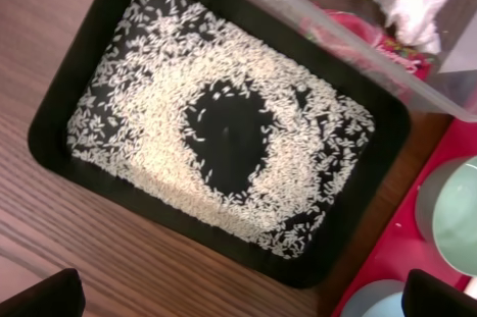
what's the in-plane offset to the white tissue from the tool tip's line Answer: 138 mm to the right; 76 mm up
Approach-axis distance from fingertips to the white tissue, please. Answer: approx. 234 mm
